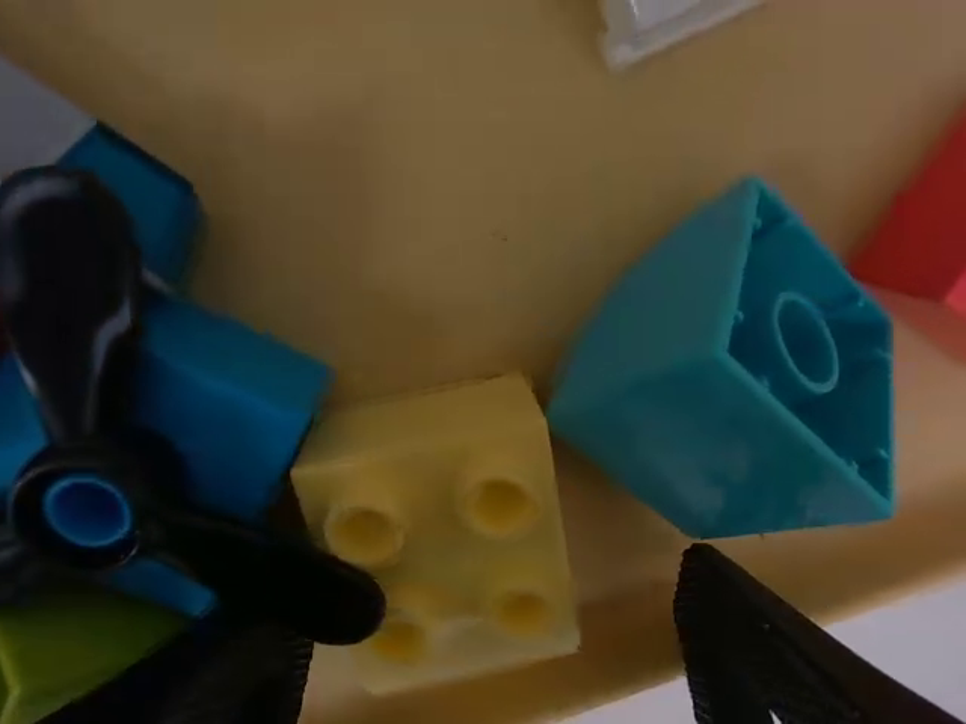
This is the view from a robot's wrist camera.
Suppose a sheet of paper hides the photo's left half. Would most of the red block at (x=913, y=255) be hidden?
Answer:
no
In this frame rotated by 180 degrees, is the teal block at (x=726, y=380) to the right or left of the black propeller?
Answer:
left
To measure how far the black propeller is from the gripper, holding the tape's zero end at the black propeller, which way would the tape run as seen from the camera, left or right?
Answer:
right
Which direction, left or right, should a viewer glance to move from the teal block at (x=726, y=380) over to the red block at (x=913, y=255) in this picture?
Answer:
right
